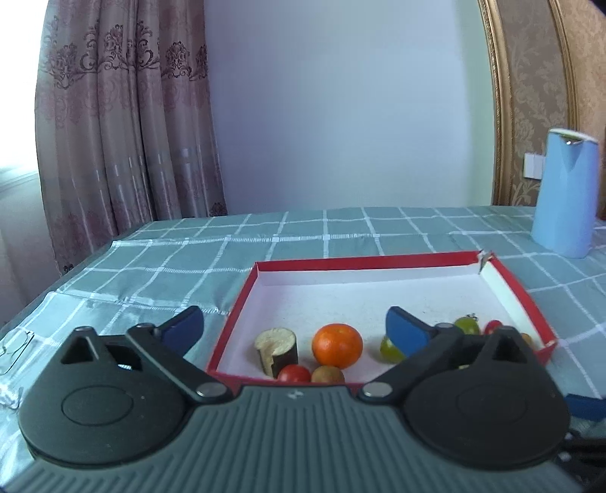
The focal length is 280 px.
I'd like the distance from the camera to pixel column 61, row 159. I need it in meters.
around 0.619 m
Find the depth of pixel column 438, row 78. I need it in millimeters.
around 857 mm
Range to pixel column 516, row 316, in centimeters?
around 23.8 cm
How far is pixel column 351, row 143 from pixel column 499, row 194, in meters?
around 0.623 m
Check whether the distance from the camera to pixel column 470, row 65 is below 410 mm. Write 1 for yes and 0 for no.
0
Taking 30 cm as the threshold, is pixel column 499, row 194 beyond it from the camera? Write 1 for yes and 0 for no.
1
